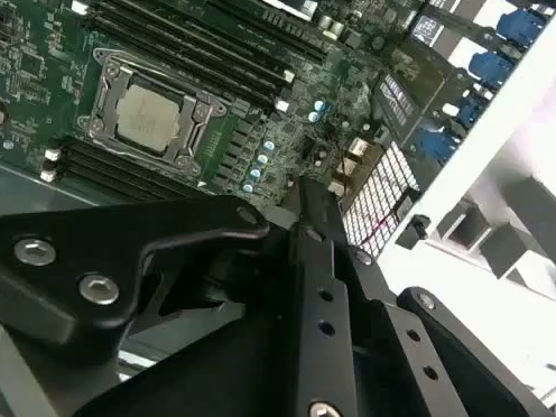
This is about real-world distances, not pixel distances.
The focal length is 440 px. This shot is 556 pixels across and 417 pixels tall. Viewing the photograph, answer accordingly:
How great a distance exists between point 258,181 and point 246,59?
0.10m

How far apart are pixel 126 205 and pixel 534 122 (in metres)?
0.35

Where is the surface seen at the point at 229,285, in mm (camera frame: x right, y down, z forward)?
(-12, 19, 109)

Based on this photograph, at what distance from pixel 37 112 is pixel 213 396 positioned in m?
0.35

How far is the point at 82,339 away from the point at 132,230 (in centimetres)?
2.7

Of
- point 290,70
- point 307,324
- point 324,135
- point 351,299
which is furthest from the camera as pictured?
point 324,135

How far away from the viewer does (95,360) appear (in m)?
0.07

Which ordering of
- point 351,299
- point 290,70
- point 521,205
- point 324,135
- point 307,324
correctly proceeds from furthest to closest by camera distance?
point 521,205, point 324,135, point 290,70, point 351,299, point 307,324

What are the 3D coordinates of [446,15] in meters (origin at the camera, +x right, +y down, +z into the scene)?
(0.097, -0.111, 0.258)

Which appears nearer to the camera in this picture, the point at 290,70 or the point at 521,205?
the point at 290,70

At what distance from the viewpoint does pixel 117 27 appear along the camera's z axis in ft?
1.03

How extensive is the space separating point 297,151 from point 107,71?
0.505ft

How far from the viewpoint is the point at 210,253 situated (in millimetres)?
103

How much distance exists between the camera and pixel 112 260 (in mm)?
79

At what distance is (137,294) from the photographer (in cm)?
7.5

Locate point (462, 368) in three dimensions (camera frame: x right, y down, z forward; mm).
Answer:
(43, 37, 101)

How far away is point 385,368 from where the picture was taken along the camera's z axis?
87 mm

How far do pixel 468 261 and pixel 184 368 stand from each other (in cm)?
40.6

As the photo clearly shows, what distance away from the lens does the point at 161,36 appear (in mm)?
317

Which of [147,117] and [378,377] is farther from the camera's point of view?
[147,117]

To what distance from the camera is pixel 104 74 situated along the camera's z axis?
1.079 ft

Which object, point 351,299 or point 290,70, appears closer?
point 351,299

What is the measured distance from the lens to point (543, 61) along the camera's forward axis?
0.17m
